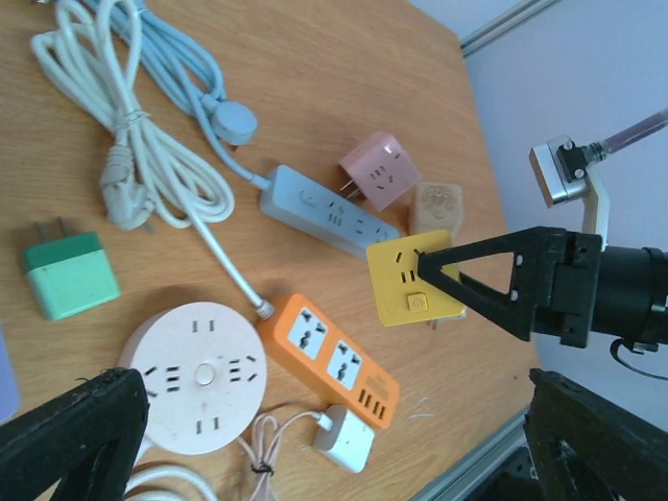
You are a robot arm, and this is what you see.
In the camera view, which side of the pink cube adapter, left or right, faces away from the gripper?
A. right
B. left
A
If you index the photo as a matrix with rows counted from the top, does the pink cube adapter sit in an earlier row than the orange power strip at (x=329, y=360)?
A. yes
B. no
A
